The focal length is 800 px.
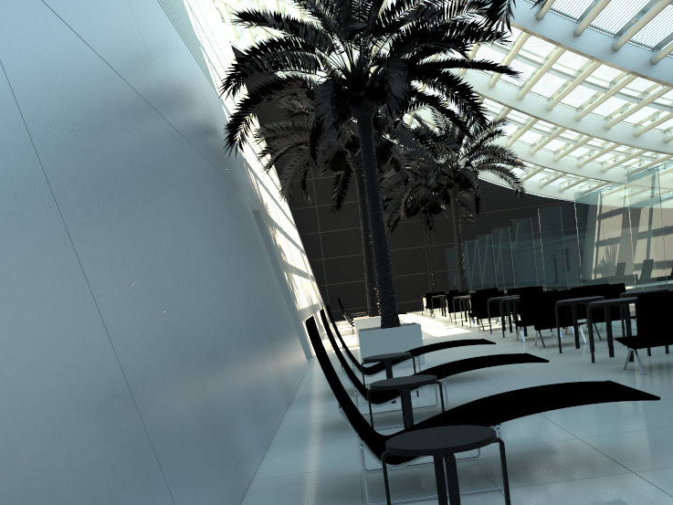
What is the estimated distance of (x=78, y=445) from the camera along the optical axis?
2883mm

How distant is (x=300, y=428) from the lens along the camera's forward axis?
7776 millimetres

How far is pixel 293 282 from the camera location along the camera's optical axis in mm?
19739

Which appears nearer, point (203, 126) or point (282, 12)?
point (203, 126)

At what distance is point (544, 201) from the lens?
3787 centimetres

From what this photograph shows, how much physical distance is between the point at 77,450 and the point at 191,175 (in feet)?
19.8

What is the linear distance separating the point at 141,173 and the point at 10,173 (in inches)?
106

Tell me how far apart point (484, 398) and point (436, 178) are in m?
19.4

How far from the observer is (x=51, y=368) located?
2.94 metres

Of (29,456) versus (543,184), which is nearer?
(29,456)

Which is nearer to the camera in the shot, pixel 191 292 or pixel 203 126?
pixel 191 292

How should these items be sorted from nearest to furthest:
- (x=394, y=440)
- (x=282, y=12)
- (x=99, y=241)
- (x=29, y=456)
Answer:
1. (x=29, y=456)
2. (x=394, y=440)
3. (x=99, y=241)
4. (x=282, y=12)

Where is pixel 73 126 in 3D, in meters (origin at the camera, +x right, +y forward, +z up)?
(-1.45, 4.64, 0.68)

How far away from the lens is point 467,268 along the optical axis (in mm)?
29554

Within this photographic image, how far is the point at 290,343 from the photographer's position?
12.9m

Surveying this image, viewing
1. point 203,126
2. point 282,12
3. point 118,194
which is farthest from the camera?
point 282,12

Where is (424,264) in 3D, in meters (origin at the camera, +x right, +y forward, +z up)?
(4.14, 37.77, -0.58)

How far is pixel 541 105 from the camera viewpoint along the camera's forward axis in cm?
2530

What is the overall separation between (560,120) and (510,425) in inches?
797

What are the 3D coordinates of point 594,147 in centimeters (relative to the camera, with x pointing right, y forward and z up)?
(901, 2840, 362)

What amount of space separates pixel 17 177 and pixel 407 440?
2118 mm

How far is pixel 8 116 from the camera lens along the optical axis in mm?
3623

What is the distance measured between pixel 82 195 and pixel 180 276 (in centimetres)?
180
